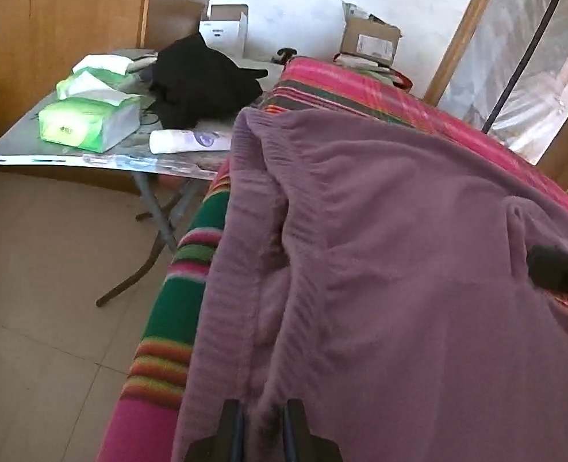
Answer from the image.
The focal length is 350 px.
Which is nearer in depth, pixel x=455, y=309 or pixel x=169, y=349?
pixel x=169, y=349

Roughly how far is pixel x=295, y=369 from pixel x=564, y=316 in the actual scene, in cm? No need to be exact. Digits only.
27

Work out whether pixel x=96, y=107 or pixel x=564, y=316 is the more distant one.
pixel x=96, y=107

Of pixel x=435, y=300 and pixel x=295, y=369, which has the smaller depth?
pixel x=295, y=369

